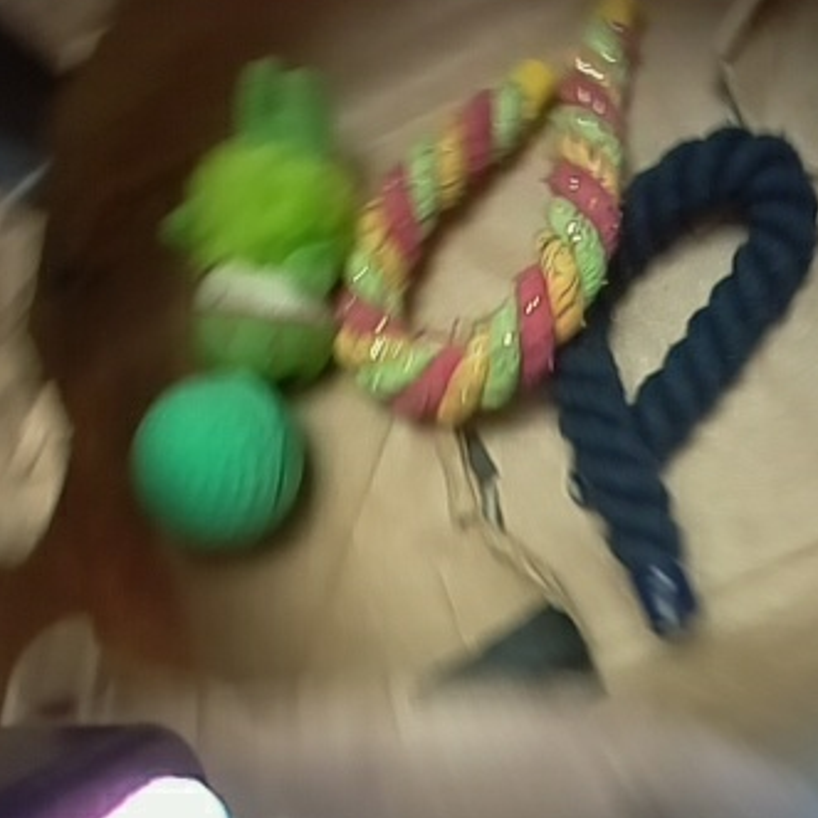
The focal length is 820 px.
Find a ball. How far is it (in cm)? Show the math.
Pixel: (221, 458)
Endpoints: (159, 399), (281, 521)
Size in the image = √((281 - 159)² + (521 - 399)²) = 173 px
Real size ≈ 4.1 cm
Distance from the camera = focal length × real size / size in the image = 820 × 4.1 / 173 = 19.4 cm
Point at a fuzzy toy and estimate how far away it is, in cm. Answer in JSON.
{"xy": [260, 218], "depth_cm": 19.0}
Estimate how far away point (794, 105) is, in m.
0.20
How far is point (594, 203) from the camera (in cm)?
19.2
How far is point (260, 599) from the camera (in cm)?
21.8
